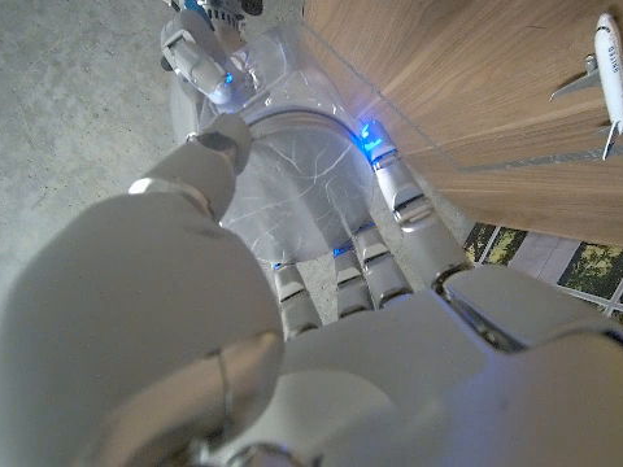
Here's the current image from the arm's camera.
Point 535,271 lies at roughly 647 millimetres from the camera.
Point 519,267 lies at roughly 697 millimetres from the camera.
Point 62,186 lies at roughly 861 millimetres from the camera.
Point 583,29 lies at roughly 262 millimetres from the camera.
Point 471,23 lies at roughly 346 millimetres from the camera.
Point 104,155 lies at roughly 862 millimetres from the camera.
